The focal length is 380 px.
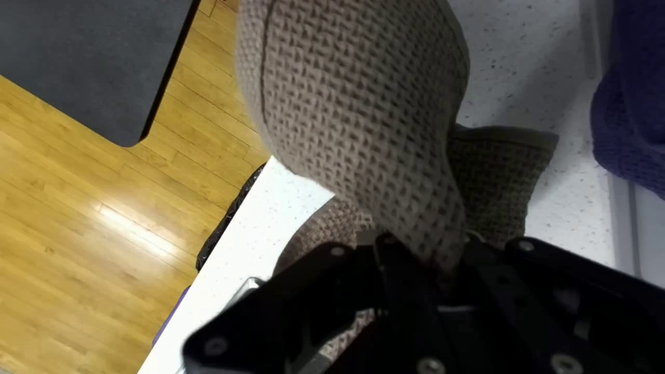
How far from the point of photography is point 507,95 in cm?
25.5

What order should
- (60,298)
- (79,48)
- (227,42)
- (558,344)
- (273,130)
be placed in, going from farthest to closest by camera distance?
(60,298) > (227,42) > (79,48) > (273,130) > (558,344)

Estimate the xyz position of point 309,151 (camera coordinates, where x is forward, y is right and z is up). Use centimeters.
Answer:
(13.2, -0.9, 1.1)

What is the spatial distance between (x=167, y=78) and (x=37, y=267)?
1999 millimetres

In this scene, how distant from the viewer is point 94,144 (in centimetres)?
142.2

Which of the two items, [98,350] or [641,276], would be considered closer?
[641,276]

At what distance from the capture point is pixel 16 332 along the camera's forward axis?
2.080 meters

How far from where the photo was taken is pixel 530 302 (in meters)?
0.088

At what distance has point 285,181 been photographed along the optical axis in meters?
0.313

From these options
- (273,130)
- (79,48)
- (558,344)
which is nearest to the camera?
(558,344)

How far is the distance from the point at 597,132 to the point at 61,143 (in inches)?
67.54

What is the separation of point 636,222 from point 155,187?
1493 millimetres

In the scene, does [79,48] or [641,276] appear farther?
[79,48]

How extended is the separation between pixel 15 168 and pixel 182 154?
76.9 centimetres

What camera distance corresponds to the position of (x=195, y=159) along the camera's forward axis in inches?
53.89

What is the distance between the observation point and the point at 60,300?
1890 mm

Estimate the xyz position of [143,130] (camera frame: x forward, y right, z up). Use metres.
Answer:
(0.366, -0.186, 0.050)

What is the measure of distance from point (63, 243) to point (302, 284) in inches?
79.63

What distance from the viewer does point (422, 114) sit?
0.411 ft

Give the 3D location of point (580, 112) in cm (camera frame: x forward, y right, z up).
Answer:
(25.3, 16.3, 4.7)

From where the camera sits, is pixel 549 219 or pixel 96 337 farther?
pixel 96 337

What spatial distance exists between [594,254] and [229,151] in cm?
119.0

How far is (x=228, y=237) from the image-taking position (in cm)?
35.2
